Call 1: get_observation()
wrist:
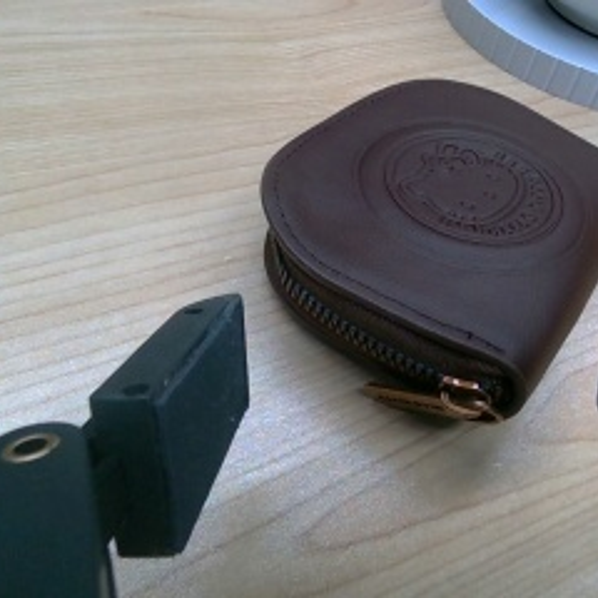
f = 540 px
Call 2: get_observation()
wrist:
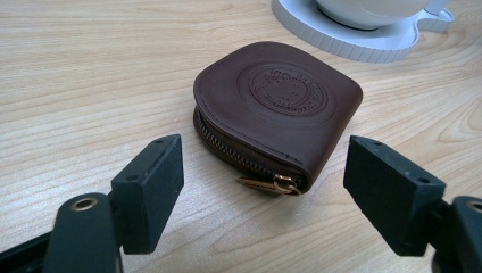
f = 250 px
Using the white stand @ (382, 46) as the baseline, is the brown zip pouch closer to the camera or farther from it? closer
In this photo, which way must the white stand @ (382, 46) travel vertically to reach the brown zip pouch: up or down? down
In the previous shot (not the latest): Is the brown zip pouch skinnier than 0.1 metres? yes
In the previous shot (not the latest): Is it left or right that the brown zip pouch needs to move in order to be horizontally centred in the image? left
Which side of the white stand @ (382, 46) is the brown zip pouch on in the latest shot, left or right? left
